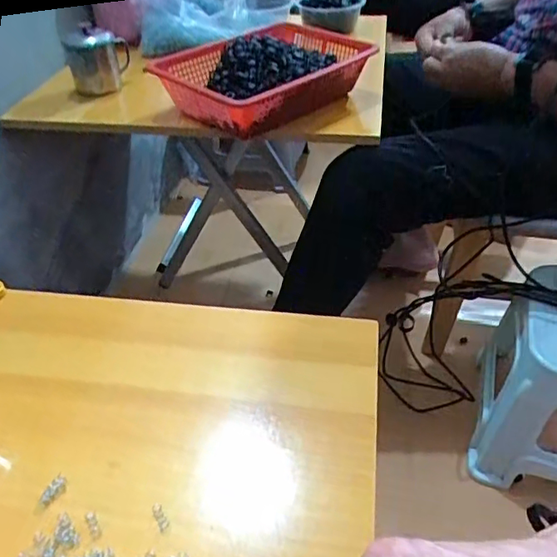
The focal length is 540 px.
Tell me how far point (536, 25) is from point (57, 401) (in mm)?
799

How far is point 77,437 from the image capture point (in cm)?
40.6

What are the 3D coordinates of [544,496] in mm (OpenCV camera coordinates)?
(418, 343, 847)

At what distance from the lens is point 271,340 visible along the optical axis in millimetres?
476

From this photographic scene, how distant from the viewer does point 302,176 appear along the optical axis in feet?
4.658

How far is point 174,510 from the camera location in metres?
0.360

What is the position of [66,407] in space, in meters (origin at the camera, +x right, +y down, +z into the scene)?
(-0.169, 0.103, 0.428)

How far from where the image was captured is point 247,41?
907 mm

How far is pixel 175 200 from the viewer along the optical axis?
1.598 meters

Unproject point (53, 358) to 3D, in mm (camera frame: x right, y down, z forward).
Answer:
(-195, 70, 468)

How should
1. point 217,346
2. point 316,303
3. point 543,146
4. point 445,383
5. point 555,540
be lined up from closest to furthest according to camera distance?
point 555,540
point 217,346
point 543,146
point 445,383
point 316,303

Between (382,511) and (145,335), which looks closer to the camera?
(145,335)

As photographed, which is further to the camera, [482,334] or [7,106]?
[482,334]

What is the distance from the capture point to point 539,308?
816 millimetres

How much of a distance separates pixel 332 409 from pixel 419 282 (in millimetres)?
889

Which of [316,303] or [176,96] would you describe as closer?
[176,96]

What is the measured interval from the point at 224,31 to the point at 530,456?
963 mm

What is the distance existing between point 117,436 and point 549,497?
73.6 centimetres

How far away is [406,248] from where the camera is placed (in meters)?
1.202

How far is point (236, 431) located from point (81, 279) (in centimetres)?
82.6

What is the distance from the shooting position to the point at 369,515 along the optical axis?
0.352 m

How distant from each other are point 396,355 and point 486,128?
475 mm

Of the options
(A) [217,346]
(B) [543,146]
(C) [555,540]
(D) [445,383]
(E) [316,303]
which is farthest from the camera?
(E) [316,303]
